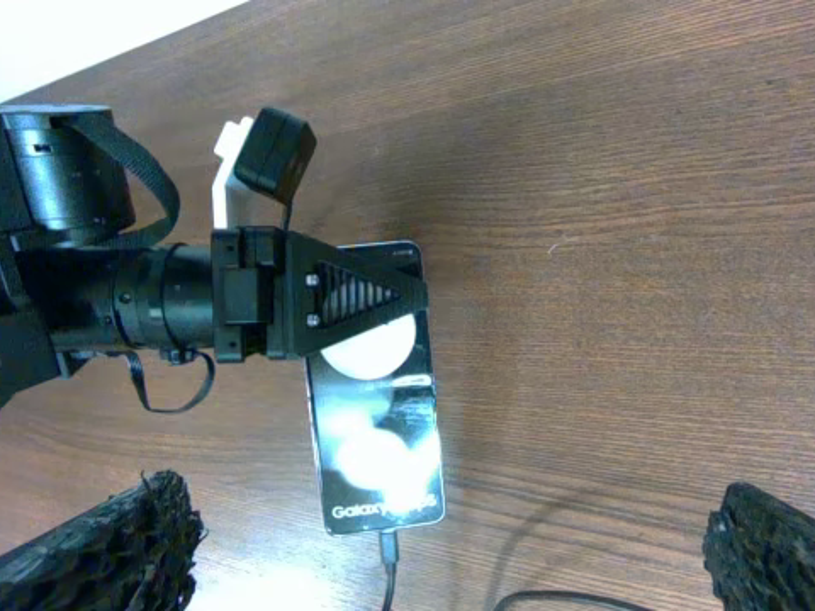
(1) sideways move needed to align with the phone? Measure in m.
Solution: 0.055 m to the left
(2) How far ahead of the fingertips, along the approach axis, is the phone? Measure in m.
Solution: 0.213 m
